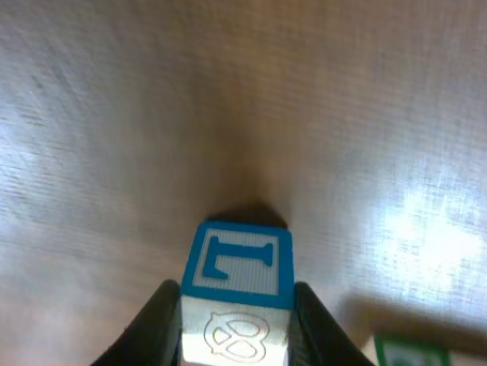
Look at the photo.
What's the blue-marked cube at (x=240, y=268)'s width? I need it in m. about 0.028 meters
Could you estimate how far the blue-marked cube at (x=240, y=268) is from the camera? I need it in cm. about 9.1 centimeters
